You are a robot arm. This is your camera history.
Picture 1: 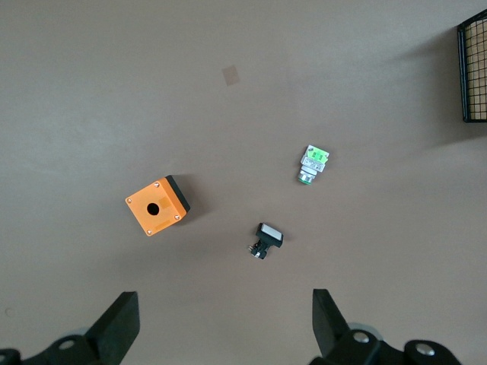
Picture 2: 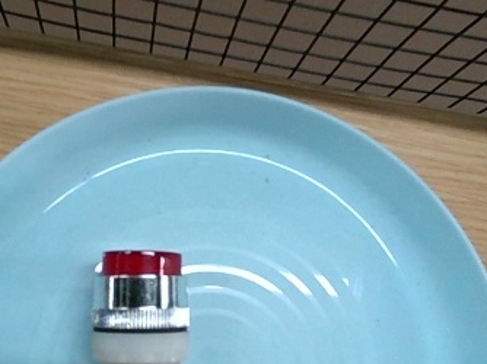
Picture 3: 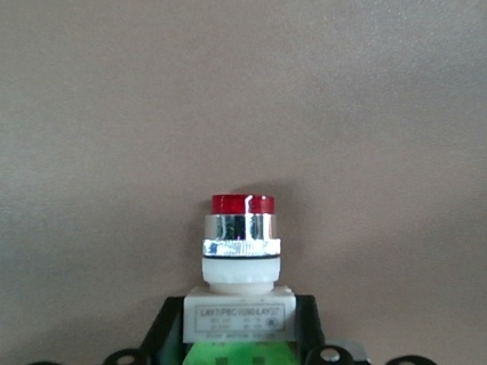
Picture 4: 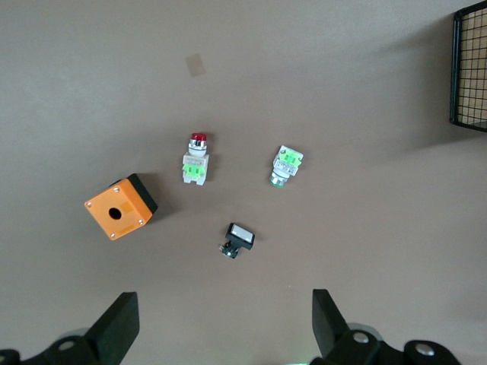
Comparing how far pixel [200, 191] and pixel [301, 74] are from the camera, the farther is pixel [200, 191].
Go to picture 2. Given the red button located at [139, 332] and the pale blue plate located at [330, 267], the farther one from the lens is the pale blue plate.
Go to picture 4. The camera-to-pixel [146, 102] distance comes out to 46.9 cm.
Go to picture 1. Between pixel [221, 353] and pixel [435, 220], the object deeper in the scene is pixel [221, 353].
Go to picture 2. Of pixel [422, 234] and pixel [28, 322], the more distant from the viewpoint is pixel [422, 234].
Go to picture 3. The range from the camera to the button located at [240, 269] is 15.7 cm.
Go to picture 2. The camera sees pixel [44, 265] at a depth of 16.7 cm.
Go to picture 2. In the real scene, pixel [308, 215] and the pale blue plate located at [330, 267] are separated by 1.8 cm, point to point.
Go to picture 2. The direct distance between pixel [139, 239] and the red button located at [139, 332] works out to 3.5 cm.
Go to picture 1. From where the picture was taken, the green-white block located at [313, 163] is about 50.2 cm away.
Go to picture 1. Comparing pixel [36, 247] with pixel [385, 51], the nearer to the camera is pixel [385, 51].
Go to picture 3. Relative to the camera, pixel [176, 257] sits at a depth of 17.7 cm.
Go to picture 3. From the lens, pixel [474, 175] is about 17.3 cm away.
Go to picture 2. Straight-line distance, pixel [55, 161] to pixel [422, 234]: 11.8 cm.
